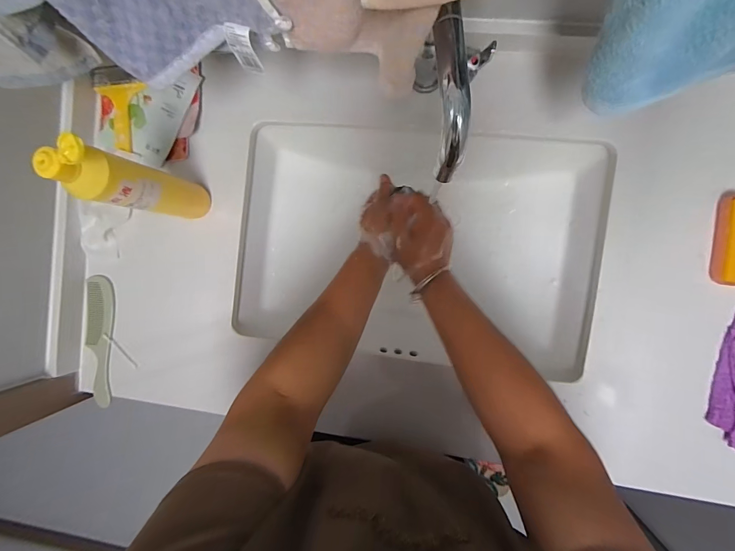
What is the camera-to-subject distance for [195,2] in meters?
0.289

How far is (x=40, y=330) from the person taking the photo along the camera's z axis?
0.528m

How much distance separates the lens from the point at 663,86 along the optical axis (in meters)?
0.291

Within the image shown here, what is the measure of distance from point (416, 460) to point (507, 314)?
30.3 centimetres

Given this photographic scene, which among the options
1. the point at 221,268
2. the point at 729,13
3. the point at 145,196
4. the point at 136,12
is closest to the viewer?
the point at 729,13

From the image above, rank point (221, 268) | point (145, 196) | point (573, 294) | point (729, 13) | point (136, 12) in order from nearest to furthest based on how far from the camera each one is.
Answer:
point (729, 13) < point (136, 12) < point (145, 196) < point (573, 294) < point (221, 268)

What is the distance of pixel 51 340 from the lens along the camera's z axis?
1.772 ft

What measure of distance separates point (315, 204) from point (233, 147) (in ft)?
0.579

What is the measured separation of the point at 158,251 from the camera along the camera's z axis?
59.9cm

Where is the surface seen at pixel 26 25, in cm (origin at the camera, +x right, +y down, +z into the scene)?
(-31.0, -22.7, 32.5)

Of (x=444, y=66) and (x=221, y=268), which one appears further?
(x=221, y=268)

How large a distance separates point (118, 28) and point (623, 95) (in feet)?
1.411

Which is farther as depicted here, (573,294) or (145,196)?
(573,294)

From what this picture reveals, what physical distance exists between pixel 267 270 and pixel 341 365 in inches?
11.88

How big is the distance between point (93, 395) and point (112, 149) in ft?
1.303

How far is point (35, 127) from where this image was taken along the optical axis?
570 millimetres

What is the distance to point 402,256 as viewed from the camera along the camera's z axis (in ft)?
1.443

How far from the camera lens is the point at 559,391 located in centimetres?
50.7

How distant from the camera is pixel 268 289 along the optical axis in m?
0.645

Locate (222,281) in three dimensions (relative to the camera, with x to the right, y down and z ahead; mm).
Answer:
(-258, 11, 635)

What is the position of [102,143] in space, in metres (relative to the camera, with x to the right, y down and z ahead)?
(-0.408, -0.203, 0.550)

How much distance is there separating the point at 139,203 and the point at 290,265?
0.947ft

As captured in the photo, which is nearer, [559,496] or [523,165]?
[559,496]
